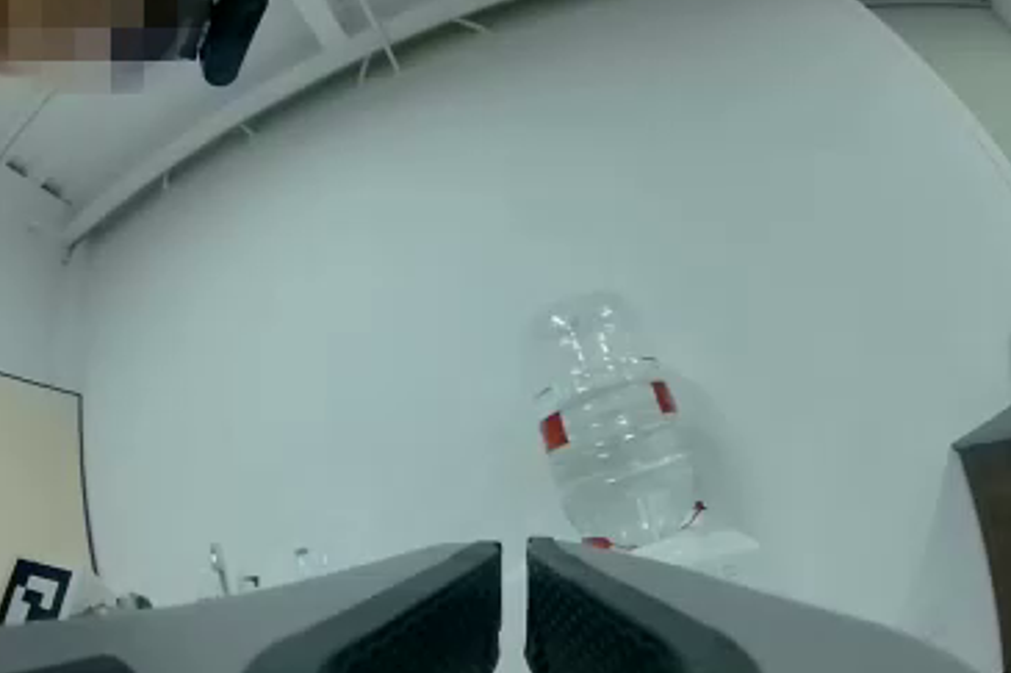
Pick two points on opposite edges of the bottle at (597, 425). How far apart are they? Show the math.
True size ≈ 23.0 cm
Edge pixels: (544, 441), (675, 403)
Size in the image = √((675 - 544)² + (441 - 403)²) = 136 px
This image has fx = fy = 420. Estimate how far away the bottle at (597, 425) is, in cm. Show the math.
Distance = focal length × true size / size in the image = 420 × 23.0 / 136 = 71.0 cm
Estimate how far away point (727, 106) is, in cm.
113.6
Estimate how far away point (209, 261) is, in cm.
139.8
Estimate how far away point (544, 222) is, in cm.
113.0
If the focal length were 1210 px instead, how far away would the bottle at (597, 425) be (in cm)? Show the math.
Distance = focal length × true size / size in the image = 1210 × 23.0 / 136 = 204.6 cm
